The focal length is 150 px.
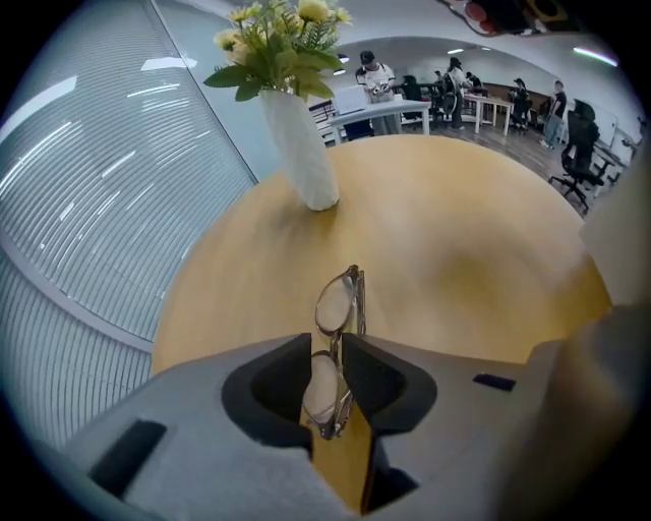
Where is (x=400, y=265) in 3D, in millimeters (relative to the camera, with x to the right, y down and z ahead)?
(79, 6, 152)

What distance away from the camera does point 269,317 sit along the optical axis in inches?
6.67

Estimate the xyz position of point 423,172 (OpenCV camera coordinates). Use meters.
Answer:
(0.185, -0.163, 0.237)

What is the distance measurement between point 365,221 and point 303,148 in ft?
0.438

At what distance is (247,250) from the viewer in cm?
27.4

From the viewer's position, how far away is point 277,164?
123.2cm

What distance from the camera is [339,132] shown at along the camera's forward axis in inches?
47.80

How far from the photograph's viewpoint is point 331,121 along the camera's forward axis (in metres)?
1.113

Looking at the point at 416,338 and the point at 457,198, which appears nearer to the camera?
the point at 416,338

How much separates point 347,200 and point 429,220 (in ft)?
0.449

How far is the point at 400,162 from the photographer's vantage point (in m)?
0.287

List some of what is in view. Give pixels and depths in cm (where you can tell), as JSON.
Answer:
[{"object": "flower vase", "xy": [300, 141], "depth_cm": 17.4}, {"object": "round worktop", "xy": [459, 235], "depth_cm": 14.4}, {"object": "glasses", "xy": [339, 302]}]

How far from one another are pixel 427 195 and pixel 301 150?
19.5 cm

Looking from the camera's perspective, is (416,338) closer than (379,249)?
Yes

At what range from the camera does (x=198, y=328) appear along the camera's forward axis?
203 millimetres

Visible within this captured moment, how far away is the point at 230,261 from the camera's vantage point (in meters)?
0.278

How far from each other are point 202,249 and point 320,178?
0.403m

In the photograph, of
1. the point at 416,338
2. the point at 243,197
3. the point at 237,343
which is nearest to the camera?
the point at 416,338
